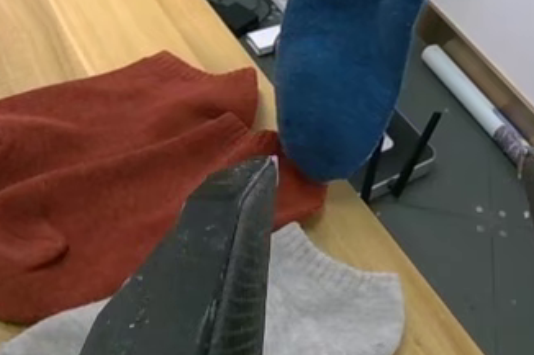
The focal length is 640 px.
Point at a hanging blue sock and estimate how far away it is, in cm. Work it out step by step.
Location: (356, 25)
Endpoints: (286, 7), (412, 39)
Size in the image = √((412 - 286)² + (39 - 7)²) = 130 px
Physical size ≈ 6.8 cm
Depth = focal length × physical size / size in the image = 640 × 6.8 / 130 = 33.5 cm
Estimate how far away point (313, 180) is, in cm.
37.5
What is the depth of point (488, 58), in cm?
126.6
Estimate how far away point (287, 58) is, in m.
0.344
